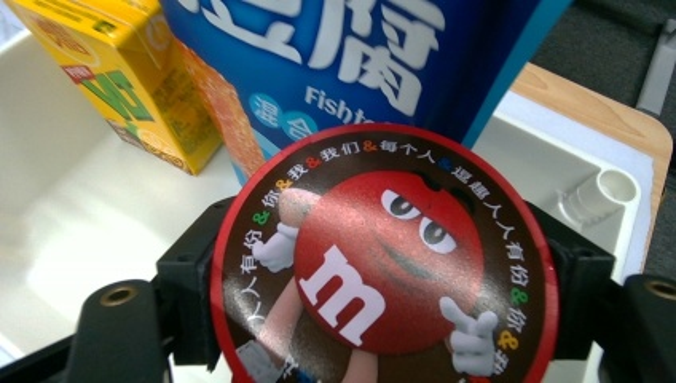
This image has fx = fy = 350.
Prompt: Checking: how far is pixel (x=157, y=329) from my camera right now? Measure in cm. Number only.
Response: 5.5

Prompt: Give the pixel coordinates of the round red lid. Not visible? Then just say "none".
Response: (x=383, y=260)

